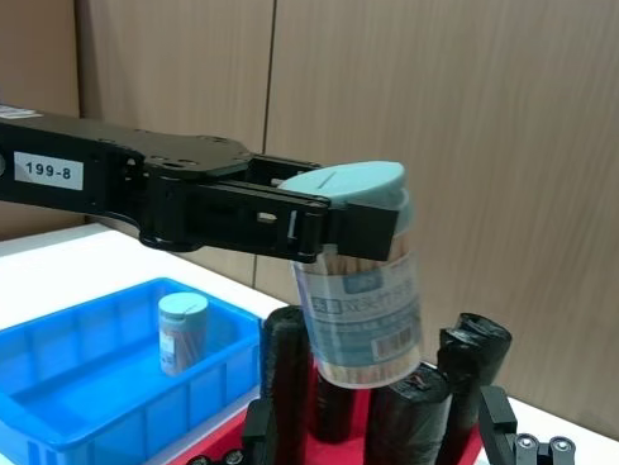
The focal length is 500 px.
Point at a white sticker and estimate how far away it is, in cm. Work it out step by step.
Position in the image: (51, 171)
Endpoints: (15, 166), (82, 176)
Apparent size = sqrt((82 - 15)**2 + (176 - 166)**2) = 68 px
Physical size ~ 2.0 cm
Distance from the camera = focal length * physical size / apparent size = 500 * 2.0 / 68 = 14.7 cm
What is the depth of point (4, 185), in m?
0.15
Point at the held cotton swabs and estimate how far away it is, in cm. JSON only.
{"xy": [350, 265], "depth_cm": 17.5}
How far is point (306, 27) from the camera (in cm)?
62.5
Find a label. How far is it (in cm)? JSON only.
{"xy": [366, 319], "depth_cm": 18.4}
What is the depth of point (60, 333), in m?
0.49
